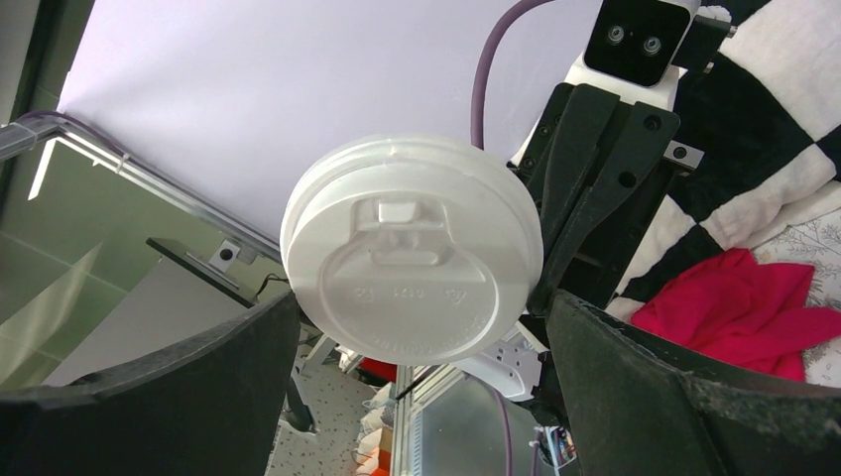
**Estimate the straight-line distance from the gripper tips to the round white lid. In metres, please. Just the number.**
0.031

